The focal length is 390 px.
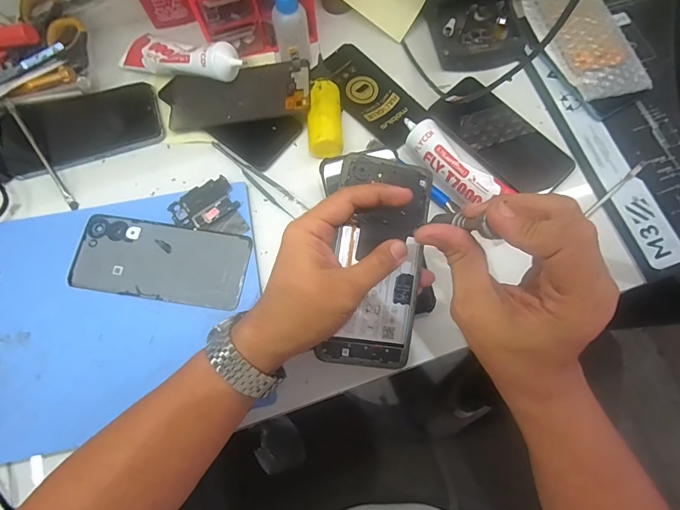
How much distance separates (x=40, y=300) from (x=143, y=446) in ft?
0.626

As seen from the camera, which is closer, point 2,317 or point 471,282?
point 471,282

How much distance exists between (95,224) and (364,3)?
384 mm

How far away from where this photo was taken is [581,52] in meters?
0.428

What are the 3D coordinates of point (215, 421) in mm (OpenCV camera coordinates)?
(-88, 120, 284)

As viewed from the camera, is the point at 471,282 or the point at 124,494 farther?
the point at 124,494

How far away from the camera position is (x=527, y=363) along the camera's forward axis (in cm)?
21.6

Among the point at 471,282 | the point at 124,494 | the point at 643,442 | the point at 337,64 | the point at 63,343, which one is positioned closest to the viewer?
the point at 471,282

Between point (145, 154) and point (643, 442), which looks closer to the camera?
point (145, 154)

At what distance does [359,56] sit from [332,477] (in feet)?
1.660

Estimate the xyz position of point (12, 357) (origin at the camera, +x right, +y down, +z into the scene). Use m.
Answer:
(-0.288, 0.091, 0.358)

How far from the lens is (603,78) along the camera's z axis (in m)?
0.415

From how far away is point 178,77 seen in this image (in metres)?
0.448

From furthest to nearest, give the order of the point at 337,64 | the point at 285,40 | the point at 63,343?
1. the point at 337,64
2. the point at 285,40
3. the point at 63,343

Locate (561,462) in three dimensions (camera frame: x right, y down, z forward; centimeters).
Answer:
(14.4, 13.4, 24.5)

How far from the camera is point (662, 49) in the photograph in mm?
453

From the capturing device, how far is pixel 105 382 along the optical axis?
0.354m

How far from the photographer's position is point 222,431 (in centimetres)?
29.4

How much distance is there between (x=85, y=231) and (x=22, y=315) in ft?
0.296

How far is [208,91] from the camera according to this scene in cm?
42.1

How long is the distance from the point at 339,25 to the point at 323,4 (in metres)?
0.035

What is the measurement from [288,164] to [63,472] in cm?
31.8

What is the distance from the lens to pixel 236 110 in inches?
16.45
